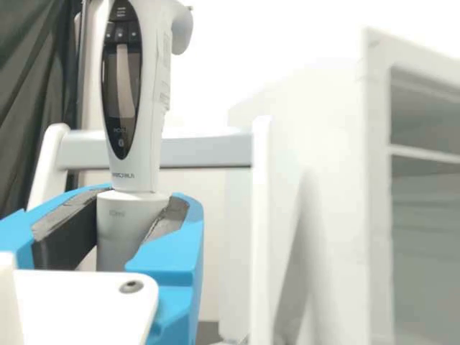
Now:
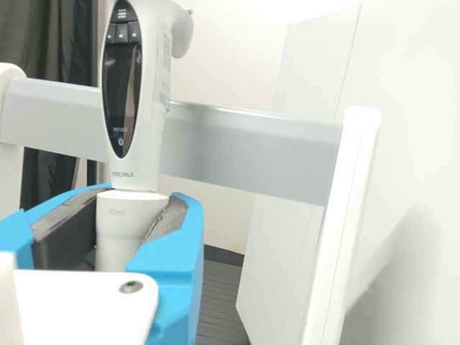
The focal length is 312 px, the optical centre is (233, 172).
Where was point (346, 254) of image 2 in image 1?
[265, 182]
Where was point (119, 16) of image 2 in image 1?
moved
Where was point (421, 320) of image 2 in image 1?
[319, 228]
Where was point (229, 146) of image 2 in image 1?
[198, 144]
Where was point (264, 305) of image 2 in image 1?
[239, 305]
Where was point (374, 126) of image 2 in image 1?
[266, 122]
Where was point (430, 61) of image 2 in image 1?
[294, 100]
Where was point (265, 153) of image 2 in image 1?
[217, 144]
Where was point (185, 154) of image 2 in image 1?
[174, 153]
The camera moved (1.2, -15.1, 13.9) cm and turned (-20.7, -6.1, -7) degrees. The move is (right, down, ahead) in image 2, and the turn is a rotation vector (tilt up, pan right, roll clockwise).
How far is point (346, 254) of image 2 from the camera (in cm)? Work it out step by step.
Same point in image 1: (265, 182)
Lens distortion: small
With the camera's turn undone = (265, 182) rotated by (20.7, 6.1, 7) degrees = (308, 71)
Disparity in y = 71 - 254 = -183 px
Pixels from centre = 71 - 172 = -101 px
Depth = (focal length * move down - pixels from centre * move ahead) / disparity = (312 * (-15.1) - (-101) * 13.9) / (-183) = (-4711.2 - (-1403.9)) / (-183) = -3307.3 / (-183) = 18.1 cm
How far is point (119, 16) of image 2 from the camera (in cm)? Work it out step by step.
Same point in image 1: it moved, so can't triangulate
Depth by eye ~ 11.1 cm
